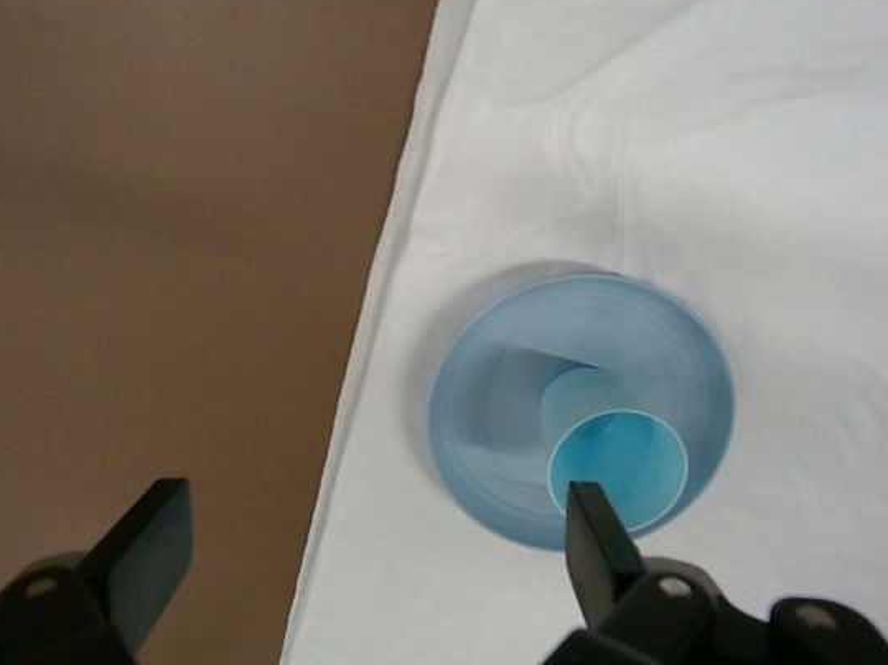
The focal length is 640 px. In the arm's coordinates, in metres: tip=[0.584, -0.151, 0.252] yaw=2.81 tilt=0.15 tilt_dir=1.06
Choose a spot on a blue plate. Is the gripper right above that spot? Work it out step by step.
Blue plate: at (613, 323)
Going straight down, the gripper lands at: (412, 283)
Gap right in the picture ≈ 0.129 m
Gap up in the picture ≈ -0.027 m
Picture right, in the arm's axes = (cos(yaw), sin(yaw)) = (cos(2.81), sin(2.81)) = (-0.946, 0.326)
Picture up, in the arm's axes = (-sin(yaw), cos(yaw)) = (-0.326, -0.946)
Move = gap right * picture right + gap up * picture up = 0.129 * (-0.946, 0.326) + (-0.027) * (-0.326, -0.946) = (-0.113, 0.068) m
Goal = tip + move = (0.584, -0.151) + (-0.113, 0.068) = (0.471, -0.083) m
Length of the move = sqrt((-0.113)^2 + 0.068^2) = 0.132 m
Lined up (within 0.02 m)? 0.132 >= 0.02, so no
